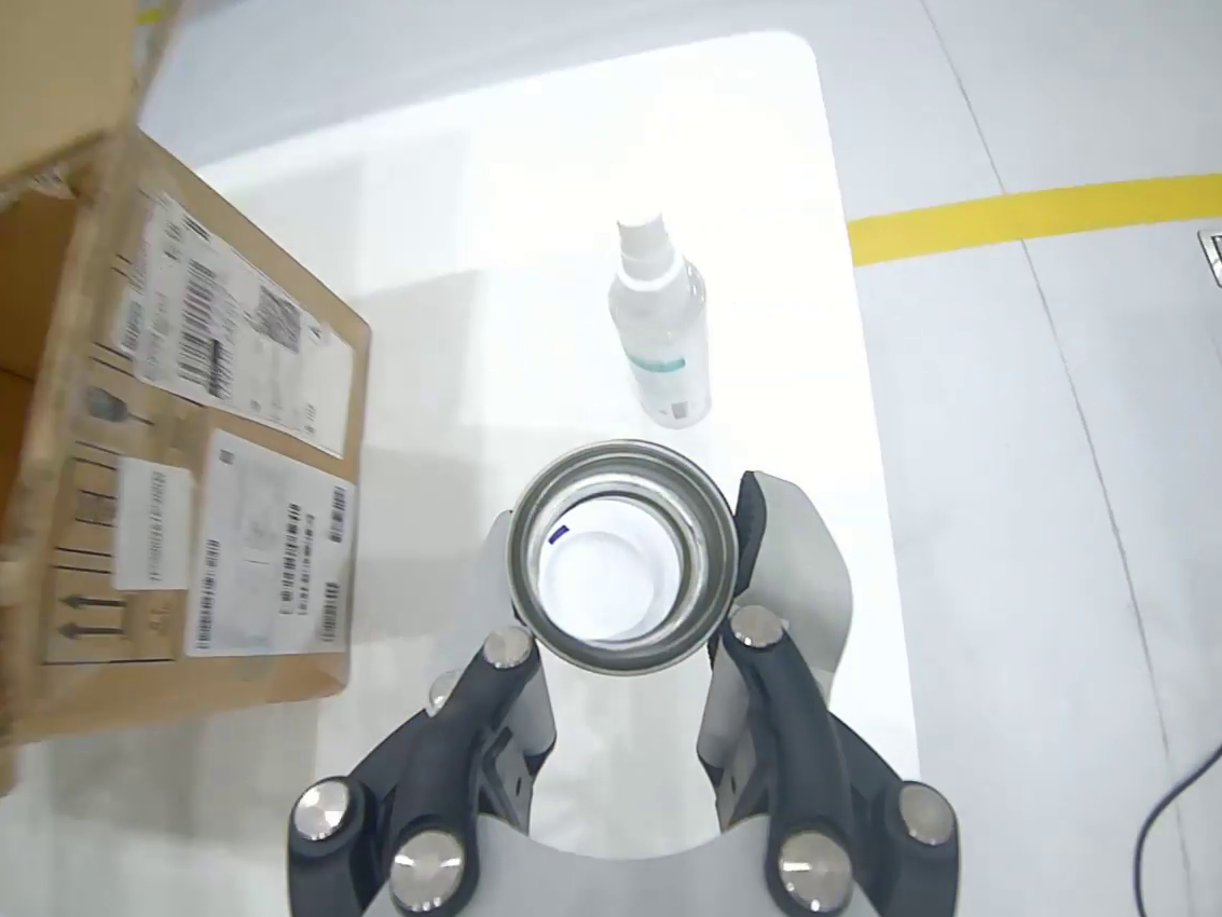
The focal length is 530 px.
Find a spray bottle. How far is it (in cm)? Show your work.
Location: (662, 333)
Edges: (612, 323), (706, 319)
Span in pixels = √((706 - 612)² + (323 - 319)²) = 94 px
True span ≈ 3.7 cm
Depth = focal length · true span / span in pixels = 530 · 3.7 / 94 = 20.9 cm
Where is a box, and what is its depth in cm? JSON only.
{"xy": [190, 442], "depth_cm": 21.5}
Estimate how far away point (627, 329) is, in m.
0.209
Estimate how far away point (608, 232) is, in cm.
32.4
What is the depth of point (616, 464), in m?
0.104
